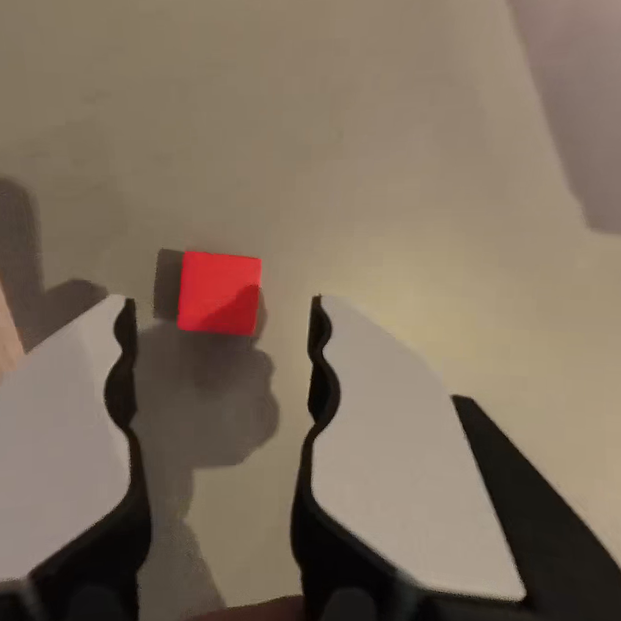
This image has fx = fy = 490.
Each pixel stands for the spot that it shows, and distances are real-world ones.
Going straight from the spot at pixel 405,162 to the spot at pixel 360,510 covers 14.7 cm.
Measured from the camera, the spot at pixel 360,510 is 7.2 cm away.
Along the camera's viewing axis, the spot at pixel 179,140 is 17.2 cm out.
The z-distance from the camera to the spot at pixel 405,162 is 19.1 cm.
